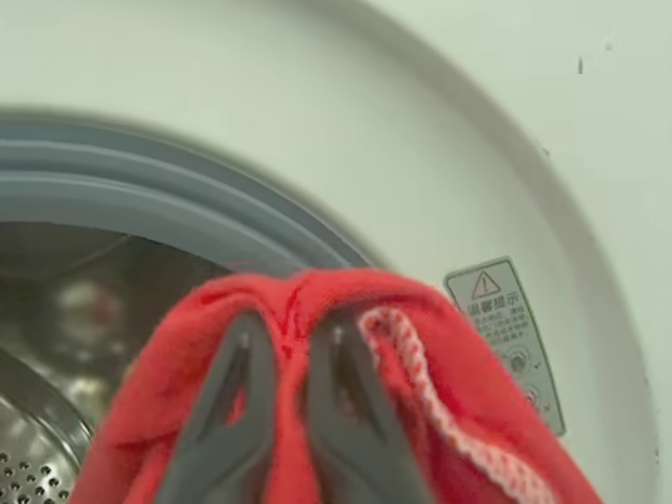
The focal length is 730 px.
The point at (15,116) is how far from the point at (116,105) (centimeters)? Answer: 3.0 centimeters
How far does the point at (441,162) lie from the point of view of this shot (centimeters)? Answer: 24.8 centimeters
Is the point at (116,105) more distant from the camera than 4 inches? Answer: yes
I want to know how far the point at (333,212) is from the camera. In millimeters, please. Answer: 245 millimeters
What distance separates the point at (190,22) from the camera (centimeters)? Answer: 21.2 centimeters
